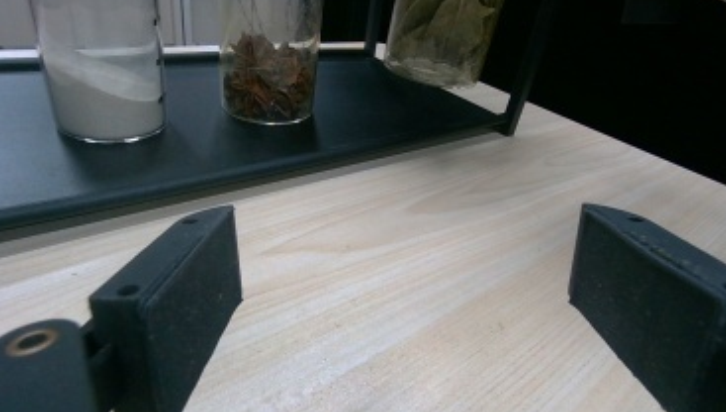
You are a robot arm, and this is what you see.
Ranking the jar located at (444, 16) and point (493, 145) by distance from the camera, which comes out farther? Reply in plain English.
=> Point (493, 145) is further away.
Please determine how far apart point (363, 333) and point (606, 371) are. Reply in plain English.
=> About 9.6 centimeters, straight-line.
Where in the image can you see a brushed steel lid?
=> This image doesn't seem to have a brushed steel lid in it.
